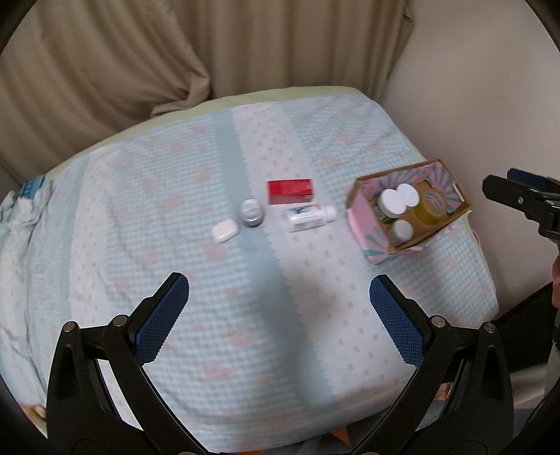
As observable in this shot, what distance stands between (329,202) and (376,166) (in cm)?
21.2

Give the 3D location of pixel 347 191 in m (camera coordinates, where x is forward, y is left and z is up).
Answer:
(0.545, -0.174, 0.073)

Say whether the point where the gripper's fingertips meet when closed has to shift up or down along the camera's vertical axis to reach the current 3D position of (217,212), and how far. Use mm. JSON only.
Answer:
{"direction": "up", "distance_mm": 49}

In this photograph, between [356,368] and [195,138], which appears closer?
[356,368]

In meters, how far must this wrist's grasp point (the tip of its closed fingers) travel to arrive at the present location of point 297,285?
0.31

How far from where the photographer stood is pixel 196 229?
479mm

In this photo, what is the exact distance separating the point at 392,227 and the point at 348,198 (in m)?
0.13

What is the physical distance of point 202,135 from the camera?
0.61 m

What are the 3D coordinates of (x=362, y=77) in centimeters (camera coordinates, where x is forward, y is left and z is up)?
(81.9, -39.2, 67.4)

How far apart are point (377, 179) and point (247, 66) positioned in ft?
2.09

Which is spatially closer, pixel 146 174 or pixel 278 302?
pixel 278 302

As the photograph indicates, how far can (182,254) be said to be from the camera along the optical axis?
17.58 inches

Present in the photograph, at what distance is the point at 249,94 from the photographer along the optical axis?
717 millimetres

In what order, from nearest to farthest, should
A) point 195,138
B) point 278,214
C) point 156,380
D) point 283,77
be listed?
point 156,380
point 278,214
point 195,138
point 283,77

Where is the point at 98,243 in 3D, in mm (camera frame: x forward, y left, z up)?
(430, 494, -65)

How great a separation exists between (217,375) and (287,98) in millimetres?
850

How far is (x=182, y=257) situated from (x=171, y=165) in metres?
0.29

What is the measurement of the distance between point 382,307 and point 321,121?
678mm

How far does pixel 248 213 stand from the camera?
463 mm

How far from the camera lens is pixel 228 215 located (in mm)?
501

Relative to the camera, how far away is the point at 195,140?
0.60 m

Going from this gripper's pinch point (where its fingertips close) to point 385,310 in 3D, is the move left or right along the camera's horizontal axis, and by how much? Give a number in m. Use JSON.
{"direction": "right", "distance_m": 0.051}

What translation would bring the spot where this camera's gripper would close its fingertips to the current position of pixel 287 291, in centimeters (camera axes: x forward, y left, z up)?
(28.6, -1.5, -10.9)

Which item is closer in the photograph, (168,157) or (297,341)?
(297,341)

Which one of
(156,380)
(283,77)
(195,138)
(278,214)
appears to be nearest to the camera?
(156,380)

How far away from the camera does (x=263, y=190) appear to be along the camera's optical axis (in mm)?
537

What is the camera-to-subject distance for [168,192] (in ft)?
1.72
